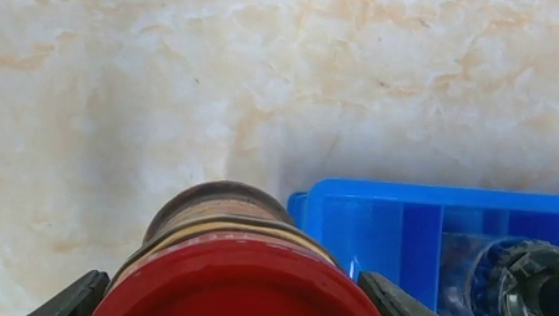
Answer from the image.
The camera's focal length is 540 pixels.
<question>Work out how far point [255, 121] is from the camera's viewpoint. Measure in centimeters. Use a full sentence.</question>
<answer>Point [255, 121] is at a depth of 39 centimeters.</answer>
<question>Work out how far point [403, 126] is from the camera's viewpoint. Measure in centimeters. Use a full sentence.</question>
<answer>Point [403, 126] is at a depth of 41 centimeters.</answer>
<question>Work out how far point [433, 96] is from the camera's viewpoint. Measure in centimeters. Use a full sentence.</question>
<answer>Point [433, 96] is at a depth of 42 centimeters.</answer>
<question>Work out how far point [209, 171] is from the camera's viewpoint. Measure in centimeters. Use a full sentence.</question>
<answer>Point [209, 171] is at a depth of 38 centimeters.</answer>
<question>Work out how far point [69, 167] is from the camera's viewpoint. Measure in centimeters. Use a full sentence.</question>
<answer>Point [69, 167] is at a depth of 36 centimeters.</answer>
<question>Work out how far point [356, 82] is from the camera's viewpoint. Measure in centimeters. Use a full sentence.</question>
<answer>Point [356, 82] is at a depth of 41 centimeters.</answer>
